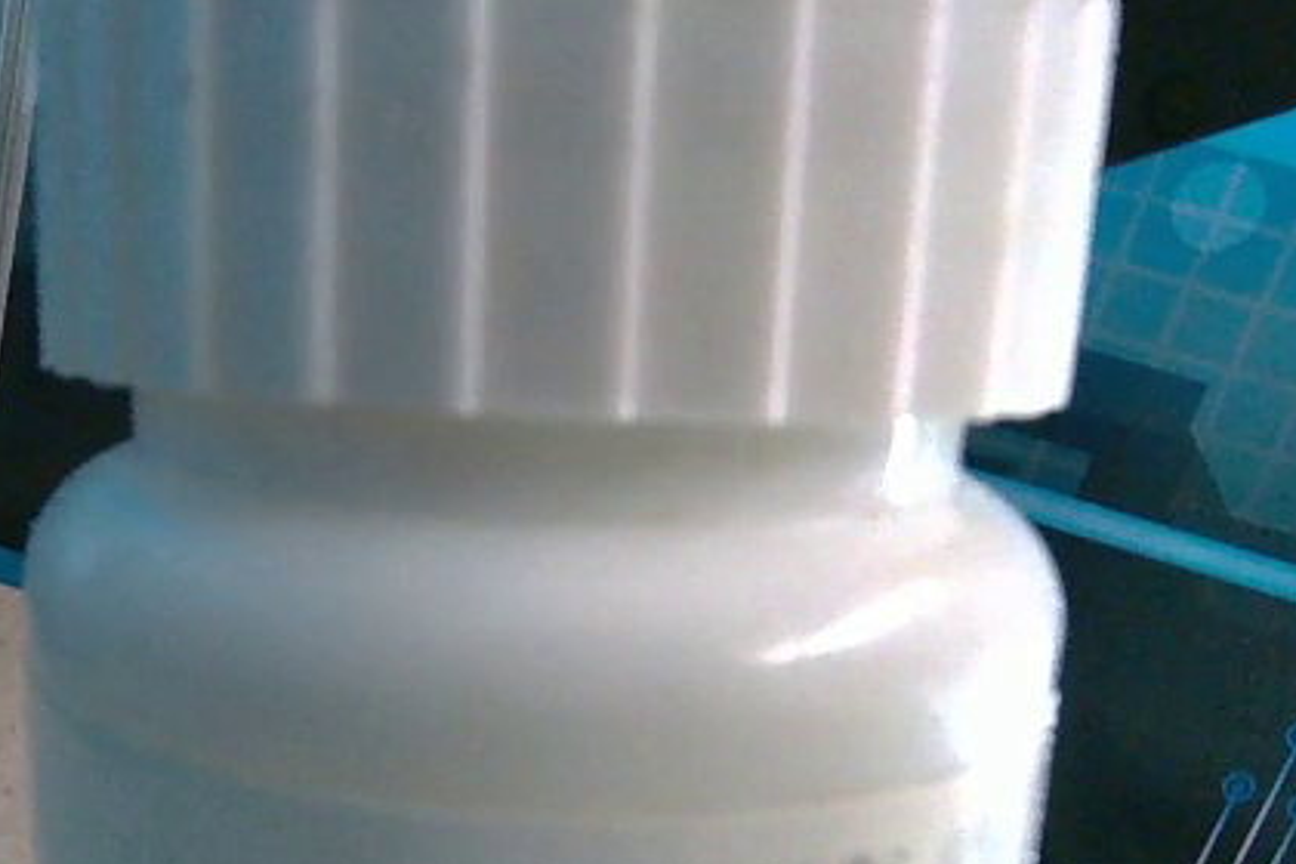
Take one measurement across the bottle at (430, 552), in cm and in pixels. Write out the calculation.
Real size ≈ 4.5 cm
Opposite edges: (32, 544), (1050, 566)
Size in the image = √((1050 − 32)² + (566 − 544)²) = 1018 px
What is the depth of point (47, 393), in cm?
73.8
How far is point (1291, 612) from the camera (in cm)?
64.1
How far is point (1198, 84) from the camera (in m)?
0.124
